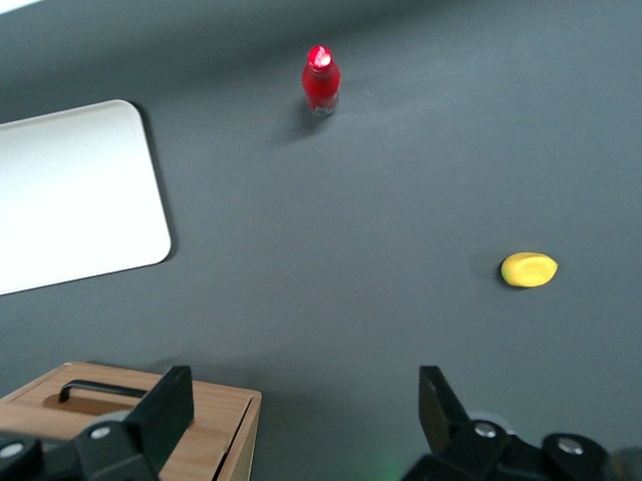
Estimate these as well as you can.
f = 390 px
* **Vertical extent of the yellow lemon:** 6.4 cm
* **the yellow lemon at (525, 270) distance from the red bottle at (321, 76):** 41.3 cm
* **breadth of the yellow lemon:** 5.3 cm
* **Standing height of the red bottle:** 18.8 cm
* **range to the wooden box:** 48.9 cm
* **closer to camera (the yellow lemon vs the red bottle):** The red bottle
